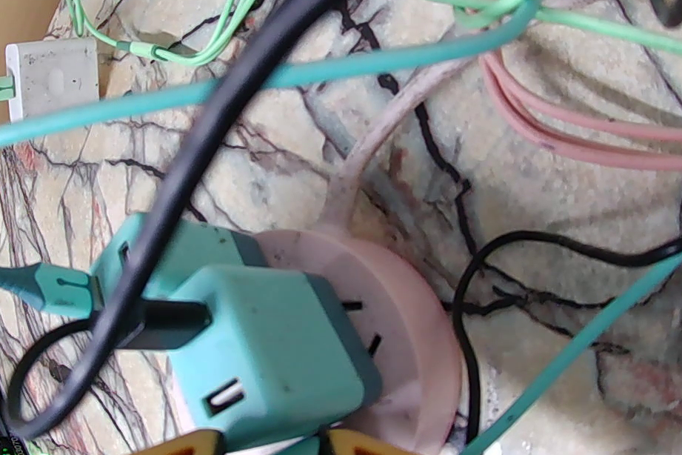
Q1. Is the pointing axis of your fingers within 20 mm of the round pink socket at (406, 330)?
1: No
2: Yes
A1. 1

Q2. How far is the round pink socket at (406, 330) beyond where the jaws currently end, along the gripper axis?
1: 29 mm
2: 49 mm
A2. 1

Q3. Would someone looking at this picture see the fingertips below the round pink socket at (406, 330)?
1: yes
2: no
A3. 1

